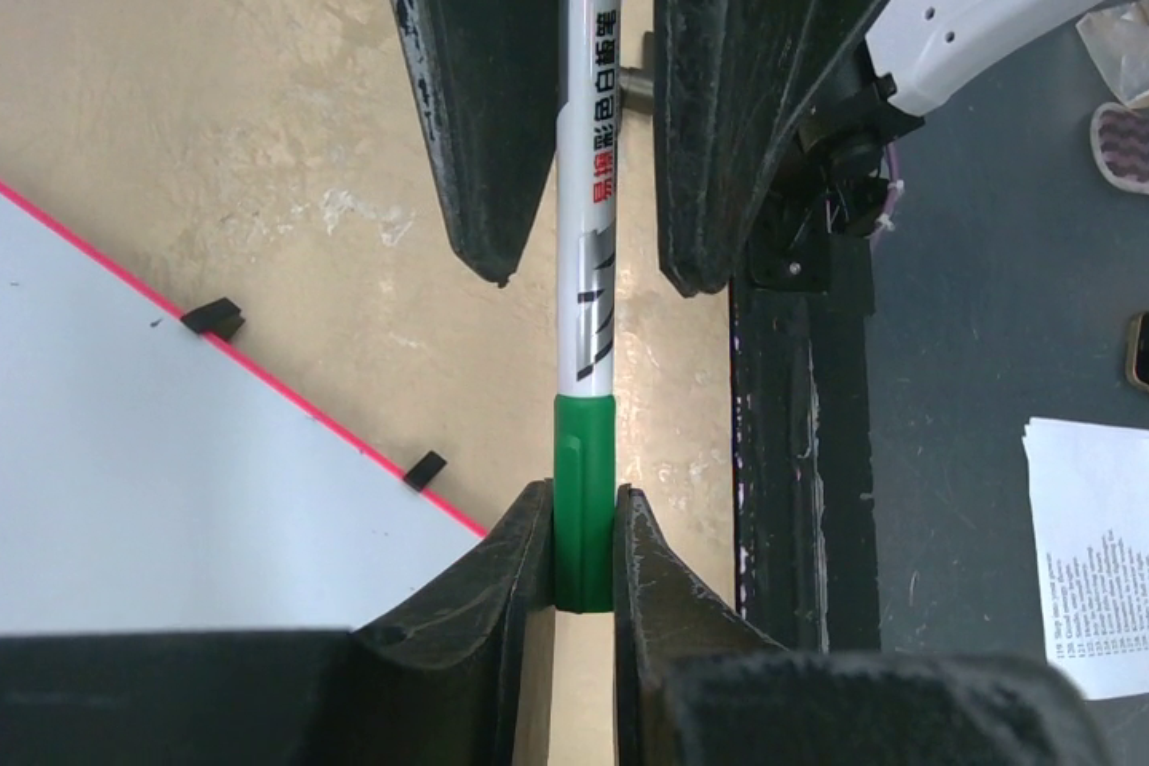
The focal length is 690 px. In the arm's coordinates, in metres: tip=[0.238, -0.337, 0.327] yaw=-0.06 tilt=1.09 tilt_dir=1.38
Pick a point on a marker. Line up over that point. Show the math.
Marker: pixel (588, 112)
Spot straight below the gripper: (487, 534)
Error right in the image ≈ -0.012 m, after correcting for the viewing angle (in raw pixels, the point is right of the landing spot)
Error up in the image ≈ 0.060 m
Image right, in the arm's axes = (cos(yaw), sin(yaw)) = (cos(-0.06), sin(-0.06)) = (0.998, -0.060)
Image up, in the arm's axes = (-sin(yaw), cos(yaw)) = (0.060, 0.998)
Move = error right * image right + error up * image up = -0.012 * (0.998, -0.060) + 0.060 * (0.060, 0.998) = (-0.008, 0.061) m
Goal = tip + move = (0.238, -0.337) + (-0.008, 0.061) = (0.230, -0.276) m
Distance to move = sqrt((-0.008)^2 + 0.061^2) = 0.062 m
Lined up already (within 0.02 m)? 0.062 >= 0.02, so no
